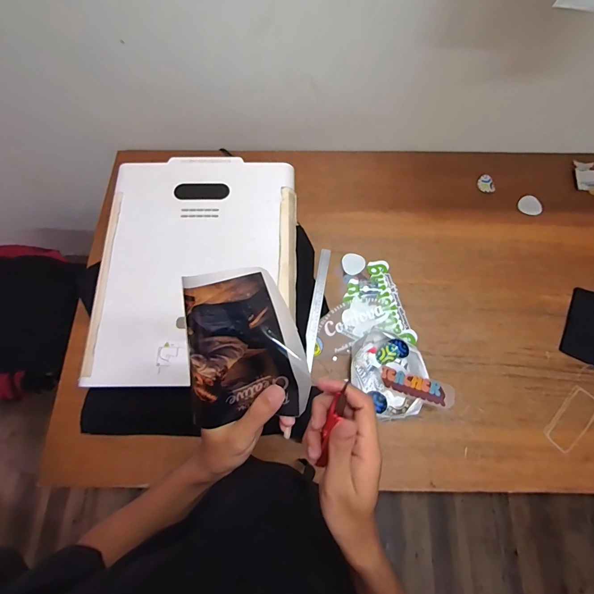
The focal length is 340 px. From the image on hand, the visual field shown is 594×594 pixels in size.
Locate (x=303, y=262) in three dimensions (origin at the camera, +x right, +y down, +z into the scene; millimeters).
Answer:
(17, -87, 851)

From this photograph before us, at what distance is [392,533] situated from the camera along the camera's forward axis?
134.0 cm

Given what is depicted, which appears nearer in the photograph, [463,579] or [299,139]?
[299,139]

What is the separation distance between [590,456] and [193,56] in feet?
4.20

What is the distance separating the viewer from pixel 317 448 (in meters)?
0.31

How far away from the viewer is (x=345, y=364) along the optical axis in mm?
812

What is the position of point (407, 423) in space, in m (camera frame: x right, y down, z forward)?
(0.253, 0.288, 0.776)

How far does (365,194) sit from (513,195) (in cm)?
41.6

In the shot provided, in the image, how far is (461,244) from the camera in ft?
3.05

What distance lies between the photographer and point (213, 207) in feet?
2.47

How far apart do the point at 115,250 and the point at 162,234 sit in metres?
0.10

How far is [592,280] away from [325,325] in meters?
0.70

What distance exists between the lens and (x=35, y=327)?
1.30m

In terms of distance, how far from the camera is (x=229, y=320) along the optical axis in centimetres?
26.3

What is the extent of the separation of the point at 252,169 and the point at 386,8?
1.519 feet

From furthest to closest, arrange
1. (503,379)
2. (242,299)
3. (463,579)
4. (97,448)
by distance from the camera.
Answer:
(463,579) > (503,379) > (97,448) > (242,299)

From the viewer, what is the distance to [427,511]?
140.1 cm

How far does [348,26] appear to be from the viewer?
79.3 centimetres

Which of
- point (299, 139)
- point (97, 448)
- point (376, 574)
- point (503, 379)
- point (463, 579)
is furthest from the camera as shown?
point (463, 579)

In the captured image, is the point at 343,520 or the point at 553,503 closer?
the point at 343,520

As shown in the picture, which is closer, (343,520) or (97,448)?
(343,520)

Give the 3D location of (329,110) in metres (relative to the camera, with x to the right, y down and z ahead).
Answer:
(0.092, -0.530, 0.965)

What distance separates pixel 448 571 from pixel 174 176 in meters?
1.73
